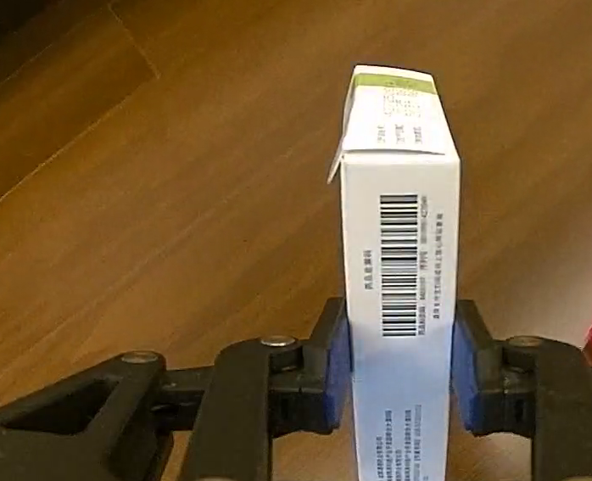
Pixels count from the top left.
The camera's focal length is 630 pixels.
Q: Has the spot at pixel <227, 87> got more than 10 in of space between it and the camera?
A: Yes
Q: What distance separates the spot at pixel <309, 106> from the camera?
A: About 17.0 in
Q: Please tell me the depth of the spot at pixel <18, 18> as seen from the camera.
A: About 24.2 in
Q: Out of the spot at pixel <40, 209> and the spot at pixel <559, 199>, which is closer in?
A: The spot at pixel <559, 199>
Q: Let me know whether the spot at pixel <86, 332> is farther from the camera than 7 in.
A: Yes
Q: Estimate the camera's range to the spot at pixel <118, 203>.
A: About 17.5 in
